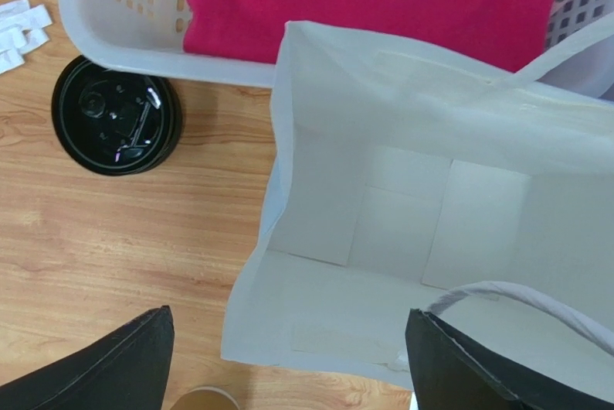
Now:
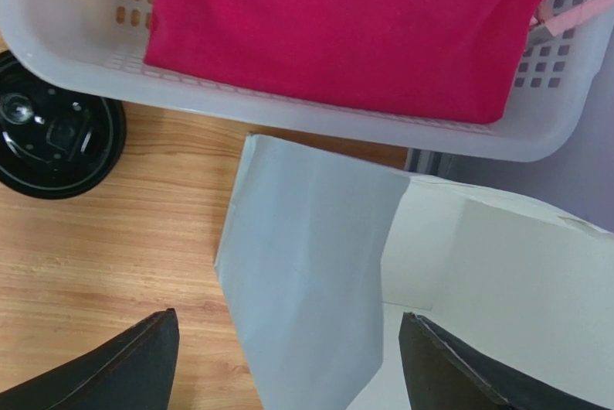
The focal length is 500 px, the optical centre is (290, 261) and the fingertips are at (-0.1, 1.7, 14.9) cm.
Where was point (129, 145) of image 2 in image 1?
[187, 137]
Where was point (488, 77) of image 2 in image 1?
[517, 30]
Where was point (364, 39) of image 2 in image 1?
[379, 7]
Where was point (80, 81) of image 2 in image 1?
[127, 62]
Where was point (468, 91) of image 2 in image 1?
[496, 46]
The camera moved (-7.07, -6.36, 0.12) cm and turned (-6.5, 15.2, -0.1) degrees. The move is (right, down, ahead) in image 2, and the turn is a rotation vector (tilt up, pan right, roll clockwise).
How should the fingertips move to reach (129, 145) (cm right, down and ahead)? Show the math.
Match in image 1: (187, 137)
Lens distortion: small
Corrected for the turn = (187, 137) rotated by (6.5, -15.2, 0.1) degrees = (30, 58)
Parallax in x = 30 - 129 = -99 px
Pixels from centre = 30 - 290 = -260 px
Depth = (focal length · move right - pixels from centre · move ahead) / parallax = (500 · (-7.07) - (-260) · 0.12) / (-99) = (-3535 - (-31.2)) / (-99) = -3503.8 / (-99) = 35.4 cm
Right of the camera = (x - centre x) · depth / focal length = (129 - 290) · 35.4 / 500 = -11.4 cm
Down from the camera = (y - centre y) · depth / focal length = (145 - 261) · 35.4 / 500 = -8.2 cm
From the fingertips = (right, down, depth) - fingertips = (-11.4, -8.2, 35.4) - (-0.1, 1.7, 14.9) = (-11.3, -9.9, 20.5) cm
If I closed now, would that point be between the fingertips? no
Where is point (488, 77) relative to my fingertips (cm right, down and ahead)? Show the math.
Match in image 1: (517, 30)
Lens distortion: small
Corrected for the turn = (517, 30) rotated by (6.5, -15.2, 0.1) degrees = (380, -20)
Parallax in x = 380 - 488 = -108 px
Pixels from centre = 380 - 290 = 90 px
Depth = (focal length · move right - pixels from centre · move ahead) / parallax = (500 · (-7.07) - 90 · 0.12) / (-108) = (-3535 - 10.8) / (-108) = -3545.8 / (-108) = 32.8 cm
Right of the camera ≈ 13.2 cm
Down from the camera ≈ -12.2 cm
From the fingertips = (right, down, depth) - fingertips = (13.2, -12.2, 32.8) - (-0.1, 1.7, 14.9) = (13.3, -13.9, 17.9) cm
If I closed now, would that point be between the fingertips? no
